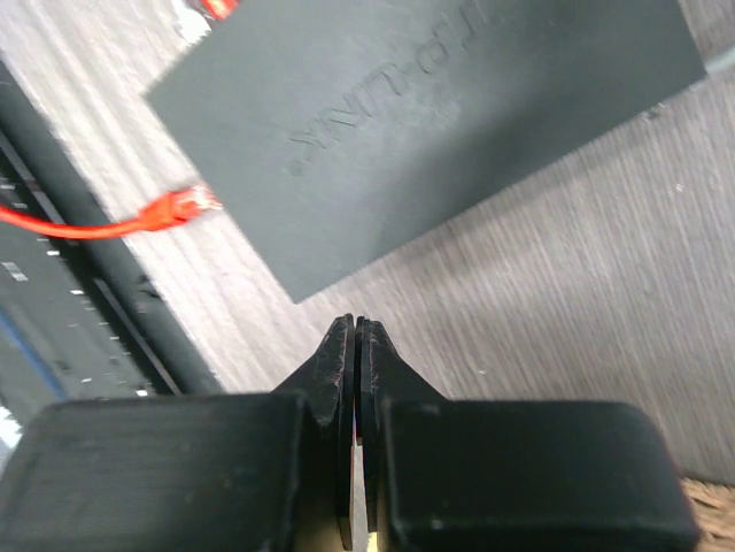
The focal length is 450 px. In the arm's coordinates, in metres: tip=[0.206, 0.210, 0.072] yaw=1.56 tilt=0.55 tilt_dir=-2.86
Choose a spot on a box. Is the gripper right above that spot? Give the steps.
Box: pixel (425, 115)
Going straight down, the gripper lands at: (385, 271)
Offset right in the picture ≈ 0.016 m
Offset up in the picture ≈ 0.067 m
Picture right, in the arm's axes = (cos(yaw), sin(yaw)) = (cos(1.56), sin(1.56)) = (0.011, 1.000)
Picture up, in the arm's axes = (-sin(yaw), cos(yaw)) = (-1.000, 0.011)
Move = offset right · picture right + offset up · picture up = 0.016 · (0.011, 1.000) + 0.067 · (-1.000, 0.011) = (-0.067, 0.017) m
Goal = tip + move = (0.206, 0.210) + (-0.067, 0.017) = (0.139, 0.227) m
Length of the move = √((-0.067)² + 0.017²) = 0.069 m
Lined up (within 0.02 m)? 0.069 ≥ 0.02, so no
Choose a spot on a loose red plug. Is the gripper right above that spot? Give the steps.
Loose red plug: pixel (185, 207)
Going straight down, the gripper lands at: (385, 271)
Offset right in the picture ≈ -0.087 m
Offset up in the picture ≈ 0.028 m
Picture right, in the arm's axes = (cos(yaw), sin(yaw)) = (cos(1.56), sin(1.56)) = (0.011, 1.000)
Picture up, in the arm's axes = (-sin(yaw), cos(yaw)) = (-1.000, 0.011)
Move = offset right · picture right + offset up · picture up = -0.087 · (0.011, 1.000) + 0.028 · (-1.000, 0.011) = (-0.029, -0.087) m
Goal = tip + move = (0.206, 0.210) + (-0.029, -0.087) = (0.177, 0.123) m
Length of the move = √((-0.029)² + (-0.087)²) = 0.092 m
Lined up (within 0.02 m)? 0.092 ≥ 0.02, so no
